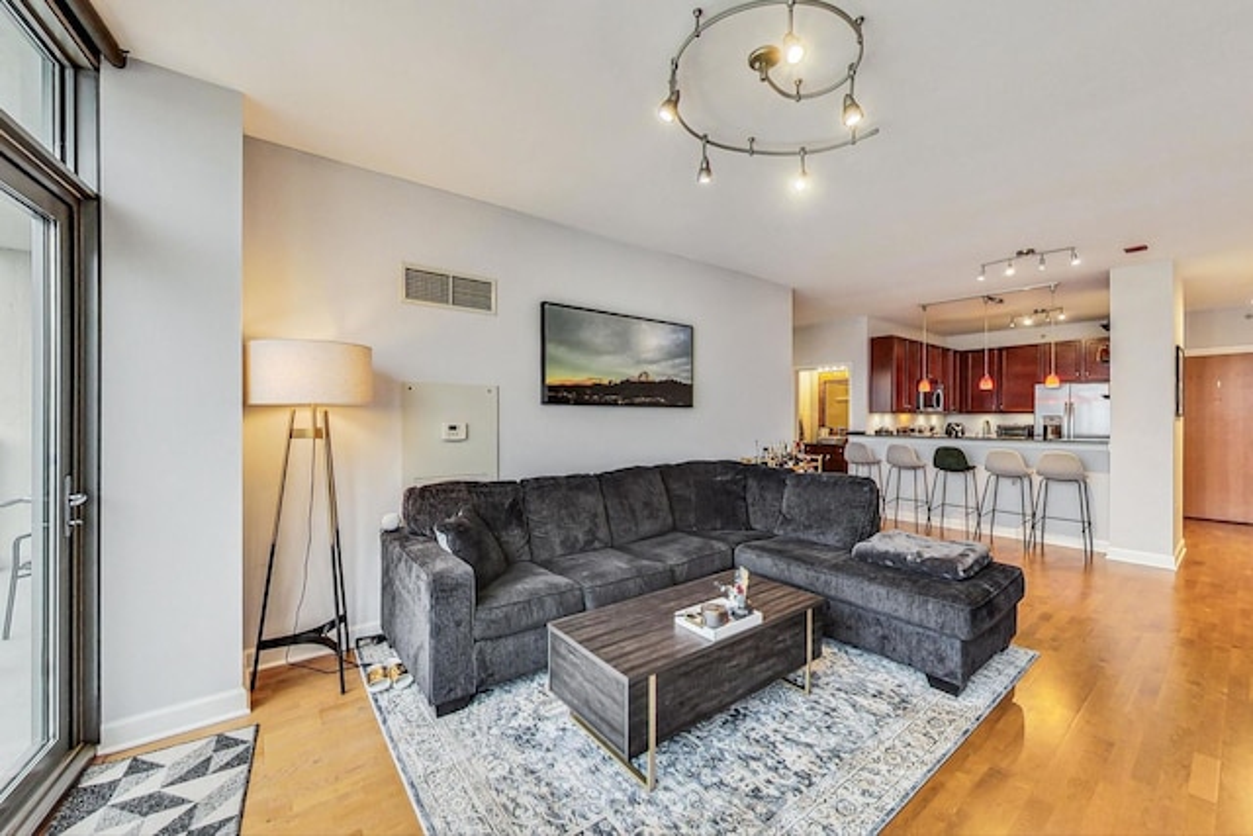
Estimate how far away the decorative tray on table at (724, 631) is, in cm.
213.9
